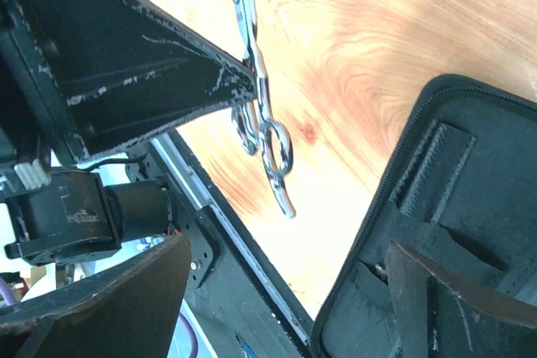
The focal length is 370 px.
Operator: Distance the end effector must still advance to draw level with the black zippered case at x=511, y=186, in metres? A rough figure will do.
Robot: 0.04m
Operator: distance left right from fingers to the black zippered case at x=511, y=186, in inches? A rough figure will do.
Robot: right: 4in
